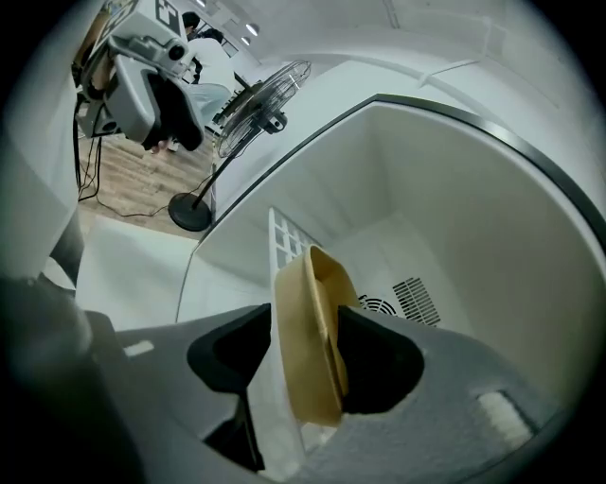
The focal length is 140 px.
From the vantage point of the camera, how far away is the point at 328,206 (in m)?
0.23

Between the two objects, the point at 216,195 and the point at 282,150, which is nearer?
the point at 282,150

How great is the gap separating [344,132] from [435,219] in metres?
0.15

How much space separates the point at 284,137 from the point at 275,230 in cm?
108.9

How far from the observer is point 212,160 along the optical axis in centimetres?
174.8

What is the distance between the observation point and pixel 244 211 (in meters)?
0.21

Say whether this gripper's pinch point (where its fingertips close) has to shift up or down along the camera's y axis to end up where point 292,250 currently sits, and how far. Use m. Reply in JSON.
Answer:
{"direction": "up", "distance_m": 0.034}

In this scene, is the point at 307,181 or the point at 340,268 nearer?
the point at 340,268

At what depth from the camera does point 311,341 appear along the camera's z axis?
8.3 cm

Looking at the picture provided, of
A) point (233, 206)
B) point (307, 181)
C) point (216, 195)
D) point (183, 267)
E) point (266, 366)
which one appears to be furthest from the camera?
point (216, 195)

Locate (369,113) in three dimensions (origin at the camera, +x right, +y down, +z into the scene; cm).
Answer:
(7.9, -14.5, 12.8)

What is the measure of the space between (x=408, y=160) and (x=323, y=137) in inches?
3.97

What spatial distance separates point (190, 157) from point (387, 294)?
7.377ft

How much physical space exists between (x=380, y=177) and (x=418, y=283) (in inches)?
7.01

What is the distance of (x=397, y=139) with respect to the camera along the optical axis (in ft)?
0.40

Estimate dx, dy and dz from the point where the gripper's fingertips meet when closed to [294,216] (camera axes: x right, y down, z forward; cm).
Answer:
(-0.6, -8.6, 12.8)

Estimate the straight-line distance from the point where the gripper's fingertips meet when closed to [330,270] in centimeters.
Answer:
5.2

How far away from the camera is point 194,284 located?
0.24 meters

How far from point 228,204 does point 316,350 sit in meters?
1.29

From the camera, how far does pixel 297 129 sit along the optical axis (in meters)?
0.91

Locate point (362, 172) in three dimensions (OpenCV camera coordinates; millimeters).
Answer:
(86, -93, 188)

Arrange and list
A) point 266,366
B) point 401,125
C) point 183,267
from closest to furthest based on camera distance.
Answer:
point 401,125 → point 266,366 → point 183,267

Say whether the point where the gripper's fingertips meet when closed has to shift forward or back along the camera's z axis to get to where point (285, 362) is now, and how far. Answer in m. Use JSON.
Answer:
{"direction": "back", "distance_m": 0.020}

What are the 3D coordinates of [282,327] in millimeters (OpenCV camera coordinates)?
(-16, 72, 101)

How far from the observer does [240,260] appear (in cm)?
29.6

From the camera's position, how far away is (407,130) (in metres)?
0.10
